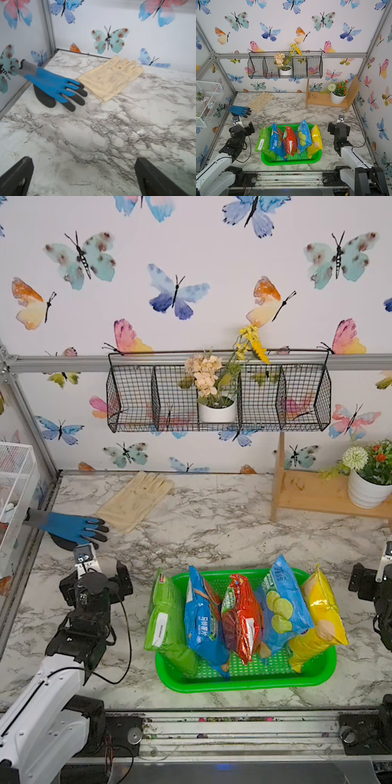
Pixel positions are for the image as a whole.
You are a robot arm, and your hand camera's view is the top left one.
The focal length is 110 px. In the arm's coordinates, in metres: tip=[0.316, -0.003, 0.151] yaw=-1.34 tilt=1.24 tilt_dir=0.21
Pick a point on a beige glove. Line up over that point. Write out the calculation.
Beige glove: at (110, 78)
Going straight down, the gripper lands at: (79, 188)
Gap right in the image ≈ 0.101 m
Gap up in the image ≈ 0.284 m
Image right, in the arm's axes = (cos(yaw), sin(yaw)) = (cos(-1.34), sin(-1.34)) = (0.229, -0.973)
Image up, in the arm's axes = (-sin(yaw), cos(yaw)) = (0.973, 0.229)
Move = gap right × image right + gap up × image up = 0.101 × (0.229, -0.973) + 0.284 × (0.973, 0.229) = (0.299, -0.033) m
New position = tip + move = (0.316, -0.003) + (0.299, -0.033) = (0.615, -0.036) m
Length of the move = √(0.299² + (-0.033)²) = 0.301 m
Lined up to begin with (within 0.02 m)? 0.301 ≥ 0.02, so no
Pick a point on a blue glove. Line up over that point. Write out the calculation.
Blue glove: at (54, 83)
Going straight down, the gripper lands at: (79, 188)
Gap right in the image ≈ -0.080 m
Gap up in the image ≈ 0.231 m
Image right, in the arm's axes = (cos(yaw), sin(yaw)) = (cos(-1.34), sin(-1.34)) = (0.229, -0.973)
Image up, in the arm's axes = (-sin(yaw), cos(yaw)) = (0.973, 0.229)
Move = gap right × image right + gap up × image up = -0.080 × (0.229, -0.973) + 0.231 × (0.973, 0.229) = (0.206, 0.131) m
New position = tip + move = (0.316, -0.003) + (0.206, 0.131) = (0.522, 0.128) m
Length of the move = √(0.206² + 0.131²) = 0.244 m
Lined up to begin with (within 0.02 m)? 0.244 ≥ 0.02, so no
